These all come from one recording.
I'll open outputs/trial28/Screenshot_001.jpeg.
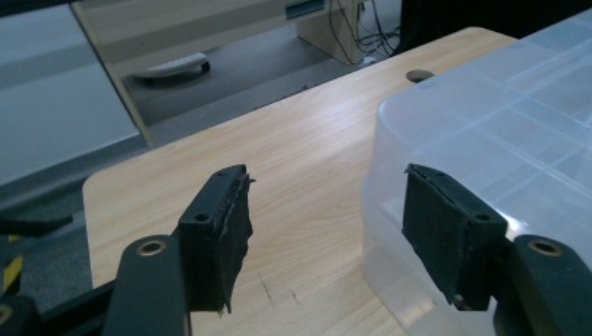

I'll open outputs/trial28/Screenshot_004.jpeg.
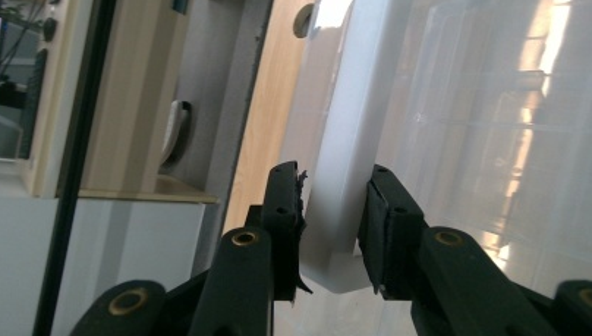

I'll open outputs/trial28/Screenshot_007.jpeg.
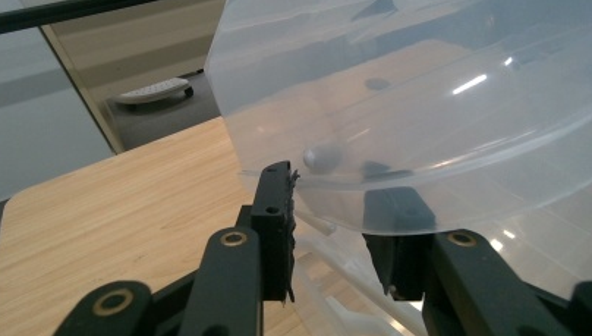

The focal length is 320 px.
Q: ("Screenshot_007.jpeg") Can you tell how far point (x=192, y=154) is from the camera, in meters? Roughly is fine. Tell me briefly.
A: 0.4 metres or so.
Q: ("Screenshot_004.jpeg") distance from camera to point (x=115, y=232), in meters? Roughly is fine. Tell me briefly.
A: The camera is 1.3 metres from point (x=115, y=232).
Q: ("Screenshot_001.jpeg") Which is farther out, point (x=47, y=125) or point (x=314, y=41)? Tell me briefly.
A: Point (x=314, y=41), by depth.
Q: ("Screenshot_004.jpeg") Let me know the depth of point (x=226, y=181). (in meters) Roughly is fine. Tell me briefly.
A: Looks like 1.6 metres.
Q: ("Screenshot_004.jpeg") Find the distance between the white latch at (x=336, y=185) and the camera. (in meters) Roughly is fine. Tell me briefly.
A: Looks like 0.1 metres.
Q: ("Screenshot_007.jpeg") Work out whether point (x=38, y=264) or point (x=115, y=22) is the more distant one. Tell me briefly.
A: Point (x=115, y=22) sits farther back.
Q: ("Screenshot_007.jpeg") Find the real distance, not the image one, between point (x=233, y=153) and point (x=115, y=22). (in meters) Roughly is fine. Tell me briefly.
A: Around 1.1 metres, point to point.
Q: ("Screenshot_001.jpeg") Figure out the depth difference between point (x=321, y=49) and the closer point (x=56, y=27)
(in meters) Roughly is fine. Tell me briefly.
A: Around 0.9 metres deeper.
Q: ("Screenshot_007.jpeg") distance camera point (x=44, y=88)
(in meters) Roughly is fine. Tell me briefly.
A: Its depth is about 1.1 metres.
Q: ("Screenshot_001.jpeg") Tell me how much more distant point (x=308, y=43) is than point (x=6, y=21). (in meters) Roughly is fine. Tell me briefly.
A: By about 1.1 metres.
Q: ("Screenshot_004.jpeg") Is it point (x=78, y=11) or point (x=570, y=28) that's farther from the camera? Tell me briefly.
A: Point (x=78, y=11), by depth.
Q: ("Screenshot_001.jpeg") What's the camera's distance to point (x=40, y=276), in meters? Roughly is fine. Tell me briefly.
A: I'd say 1.0 metres.
